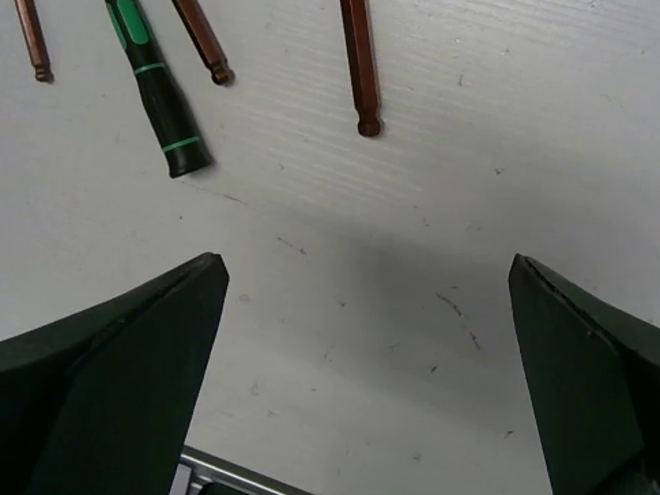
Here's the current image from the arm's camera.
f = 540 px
Q: Sideways bump of the black-green screwdriver @ <150, 78> with the gripper: leading edge is right or left, camera view?
A: left
Q: If the black-green screwdriver @ <150, 78> and the hex key @ <349, 3> traded places in a tray, with the black-green screwdriver @ <150, 78> moving to where the hex key @ <349, 3> is, which way in the image would the black-green screwdriver @ <150, 78> move, left or right?
A: right
